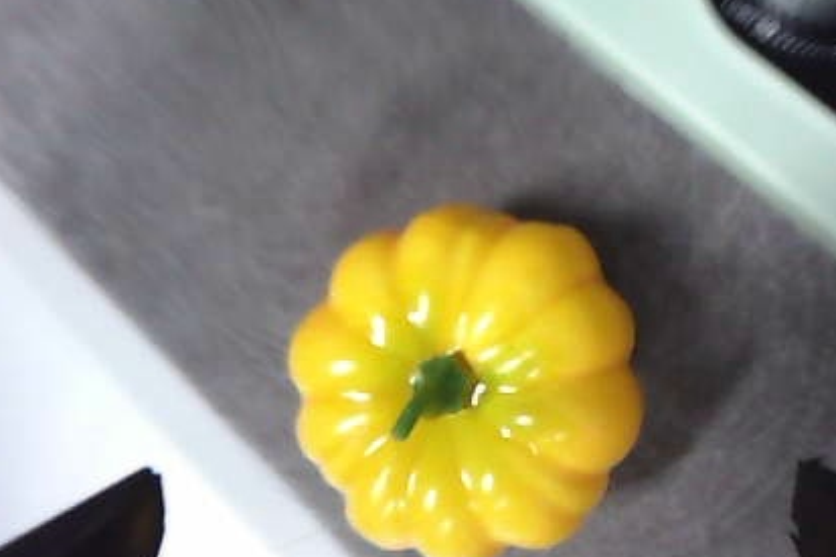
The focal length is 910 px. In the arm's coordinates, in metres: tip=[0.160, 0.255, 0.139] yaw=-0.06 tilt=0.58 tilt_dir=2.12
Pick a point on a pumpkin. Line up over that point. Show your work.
Pumpkin: at (466, 385)
Spot straight below the gripper: (600, 449)
Error right in the picture: about -0.028 m
Error up in the picture: about 0.012 m
Picture right, in the arm's axes = (cos(yaw), sin(yaw)) = (cos(-0.06), sin(-0.06)) = (0.998, -0.060)
Picture up, in the arm's axes = (-sin(yaw), cos(yaw)) = (0.060, 0.998)
Move = error right * picture right + error up * picture up = -0.028 * (0.998, -0.060) + 0.012 * (0.060, 0.998) = (-0.027, 0.014) m
New position = tip + move = (0.160, 0.255) + (-0.027, 0.014) = (0.133, 0.269) m
Distance to move = sqrt((-0.027)^2 + 0.014^2) = 0.030 m
Lined up to begin with (within 0.02 m)? 0.030 >= 0.02, so no
